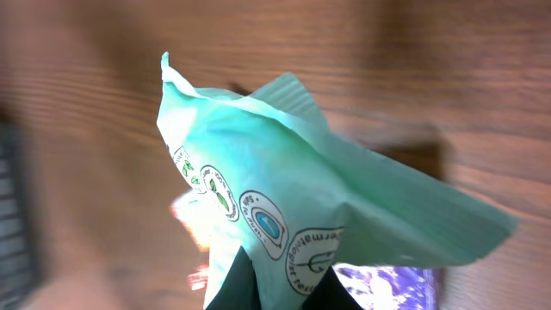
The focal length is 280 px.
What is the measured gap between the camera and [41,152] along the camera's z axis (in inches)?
18.48

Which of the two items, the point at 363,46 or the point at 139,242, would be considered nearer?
the point at 363,46

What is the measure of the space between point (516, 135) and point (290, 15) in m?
0.167

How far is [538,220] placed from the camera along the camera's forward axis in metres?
0.166

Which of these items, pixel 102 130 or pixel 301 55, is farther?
pixel 102 130

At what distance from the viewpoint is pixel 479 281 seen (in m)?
0.189

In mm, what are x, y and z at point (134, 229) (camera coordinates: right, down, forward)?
(-190, 104, 383)

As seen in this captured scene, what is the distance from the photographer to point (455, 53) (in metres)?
0.168

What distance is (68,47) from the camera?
36.3cm

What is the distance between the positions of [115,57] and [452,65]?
0.334 m

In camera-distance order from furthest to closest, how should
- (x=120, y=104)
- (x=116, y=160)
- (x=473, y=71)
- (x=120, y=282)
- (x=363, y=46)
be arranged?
(x=120, y=282), (x=116, y=160), (x=120, y=104), (x=363, y=46), (x=473, y=71)

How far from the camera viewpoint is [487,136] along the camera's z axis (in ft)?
0.555

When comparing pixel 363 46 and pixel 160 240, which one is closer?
pixel 363 46

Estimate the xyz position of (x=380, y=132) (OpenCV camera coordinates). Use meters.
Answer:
(0.077, -0.015, 0.199)

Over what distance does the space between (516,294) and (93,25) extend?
0.468 meters

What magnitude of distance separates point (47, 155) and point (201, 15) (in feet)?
1.301

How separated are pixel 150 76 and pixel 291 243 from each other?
0.292 metres

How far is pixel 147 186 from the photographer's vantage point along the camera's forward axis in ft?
1.134

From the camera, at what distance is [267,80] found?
233mm

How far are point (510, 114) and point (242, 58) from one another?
7.55 inches

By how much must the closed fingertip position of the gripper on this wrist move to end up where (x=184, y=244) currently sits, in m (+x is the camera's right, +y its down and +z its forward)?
(-0.106, 0.075, 0.241)

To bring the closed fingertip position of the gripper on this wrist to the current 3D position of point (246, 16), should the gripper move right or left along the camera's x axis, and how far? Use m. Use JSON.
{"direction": "left", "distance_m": 0.022}

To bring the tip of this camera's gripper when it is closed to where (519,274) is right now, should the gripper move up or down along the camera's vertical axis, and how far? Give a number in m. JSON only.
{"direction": "down", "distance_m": 0.042}

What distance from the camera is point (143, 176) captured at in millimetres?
346

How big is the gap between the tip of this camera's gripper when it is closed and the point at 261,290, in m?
0.034

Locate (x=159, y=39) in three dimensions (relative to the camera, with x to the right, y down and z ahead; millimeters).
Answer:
(-115, -116, 282)

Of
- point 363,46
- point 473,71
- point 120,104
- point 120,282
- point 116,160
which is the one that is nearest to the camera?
point 473,71
